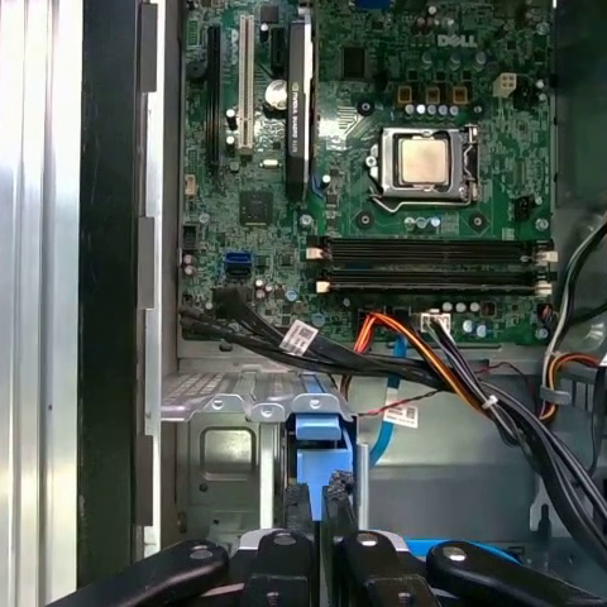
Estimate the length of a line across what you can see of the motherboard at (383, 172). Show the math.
Physical size ≈ 24.2 cm
Edges: (183, 172), (550, 172)
Apparent size = 550 - 183 = 367 px
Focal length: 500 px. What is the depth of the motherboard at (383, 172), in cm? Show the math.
Distance = focal length · physical size / apparent size = 500 · 24.2 / 367 = 33.0 cm
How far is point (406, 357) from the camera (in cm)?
28.8
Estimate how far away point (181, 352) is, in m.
0.332
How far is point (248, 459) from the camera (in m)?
0.339
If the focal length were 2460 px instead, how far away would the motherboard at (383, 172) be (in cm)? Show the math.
Distance = focal length · physical size / apparent size = 2460 · 24.2 / 367 = 162.2 cm
